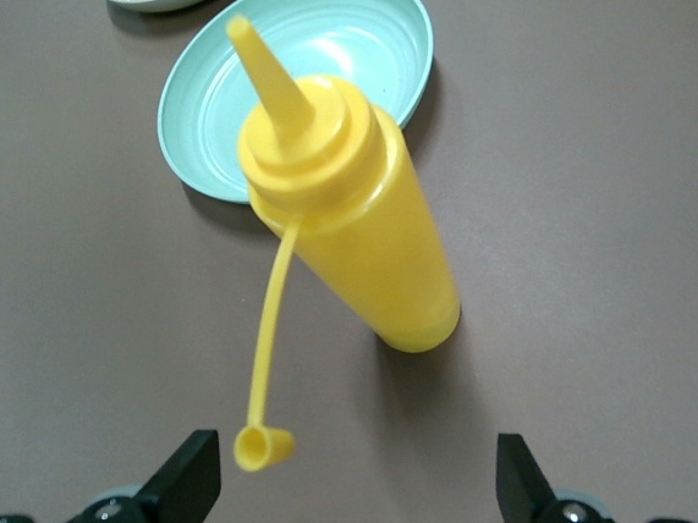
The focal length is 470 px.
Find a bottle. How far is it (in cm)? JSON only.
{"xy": [324, 159], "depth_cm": 11.9}
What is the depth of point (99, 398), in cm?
28.7
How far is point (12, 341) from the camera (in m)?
0.323
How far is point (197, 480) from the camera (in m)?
0.133
